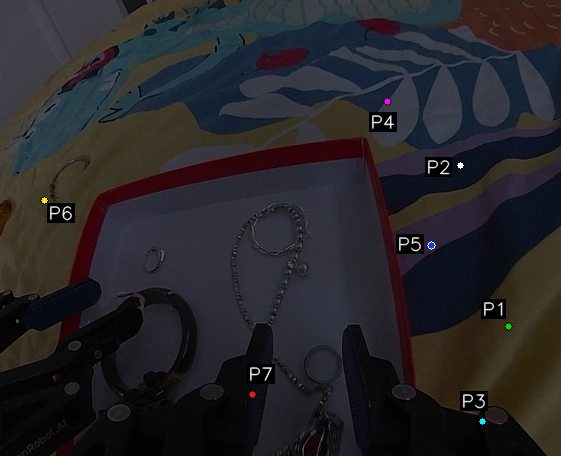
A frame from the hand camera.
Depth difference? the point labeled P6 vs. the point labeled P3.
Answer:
26.9 cm
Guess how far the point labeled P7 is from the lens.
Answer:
7.5 cm
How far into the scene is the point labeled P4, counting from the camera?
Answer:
23.8 cm
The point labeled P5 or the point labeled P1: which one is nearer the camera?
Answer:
the point labeled P1
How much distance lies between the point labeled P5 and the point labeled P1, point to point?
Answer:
6.6 cm
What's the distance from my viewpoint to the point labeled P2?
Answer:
18.8 cm
